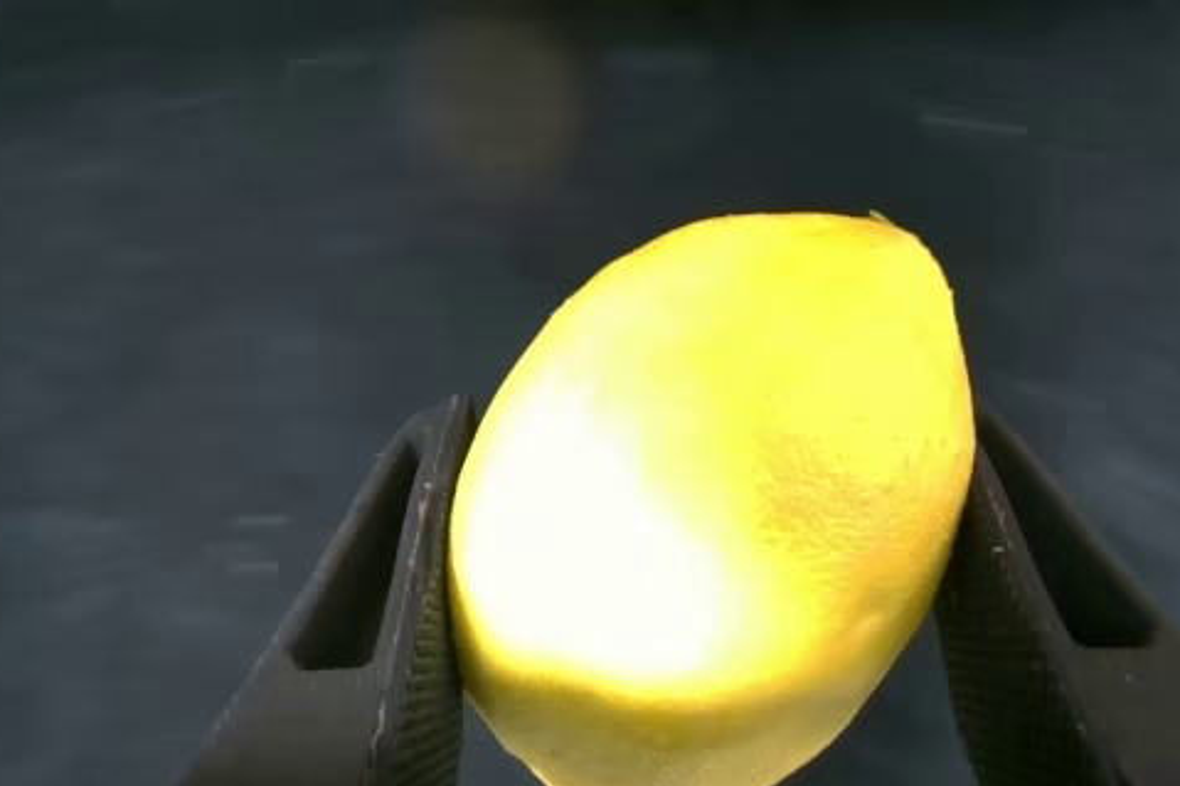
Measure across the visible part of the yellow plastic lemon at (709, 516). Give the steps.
Physical size ≈ 6.0 cm
Opposite edges: (454, 516), (957, 516)
Size in the image = 957 − 454 = 503 px
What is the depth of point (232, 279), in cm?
15.1
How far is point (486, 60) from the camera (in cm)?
14.1
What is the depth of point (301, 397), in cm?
16.1
